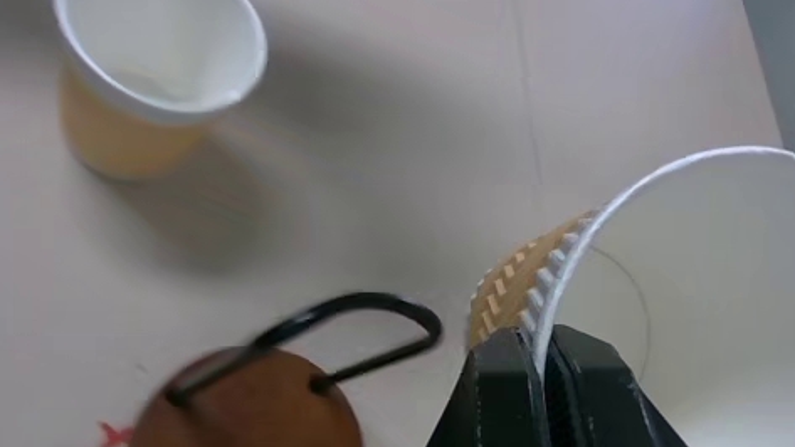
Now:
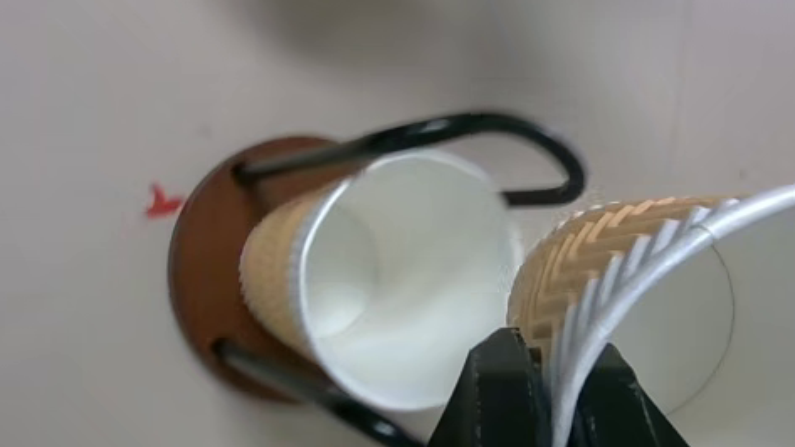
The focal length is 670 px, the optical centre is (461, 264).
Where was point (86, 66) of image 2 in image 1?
[20, 342]
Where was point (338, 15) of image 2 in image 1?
[230, 239]
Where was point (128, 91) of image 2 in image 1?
[60, 353]
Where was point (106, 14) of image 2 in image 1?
[30, 295]
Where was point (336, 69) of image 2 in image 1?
[239, 282]
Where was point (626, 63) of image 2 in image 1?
[493, 202]
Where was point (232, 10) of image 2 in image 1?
[138, 261]
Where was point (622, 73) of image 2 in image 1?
[493, 211]
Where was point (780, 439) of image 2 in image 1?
out of view
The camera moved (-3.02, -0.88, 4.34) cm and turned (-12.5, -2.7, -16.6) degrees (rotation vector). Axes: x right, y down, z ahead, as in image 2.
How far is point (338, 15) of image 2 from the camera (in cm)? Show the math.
In image 1: (230, 239)
Lens distortion: small
Corrected for the turn = (230, 239) rotated by (12.5, 2.7, 16.6) degrees = (294, 29)
Parallax in x = 294 − 338 = -44 px
Pixels from centre = 294 − 461 = -167 px
Depth = (focal length × move right − pixels from centre × move ahead) / parallax = (670 × (-3.02) − (-167) × 4.34) / (-44) = (-2023.4 − (-724.78)) / (-44) = -1298.62 / (-44) = 29.5 cm
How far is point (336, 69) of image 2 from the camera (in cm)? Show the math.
In image 1: (239, 282)
Lens distortion: small
Corrected for the turn = (239, 282) rotated by (12.5, 2.7, 16.6) degrees = (293, 76)
Parallax in x = 293 − 336 = -43 px
Pixels from centre = 293 − 461 = -168 px
Depth = (focal length × move right − pixels from centre × move ahead) / parallax = (670 × (-3.02) − (-168) × 4.34) / (-43) = (-2023.4 − (-729.12)) / (-43) = -1294.28 / (-43) = 30.1 cm
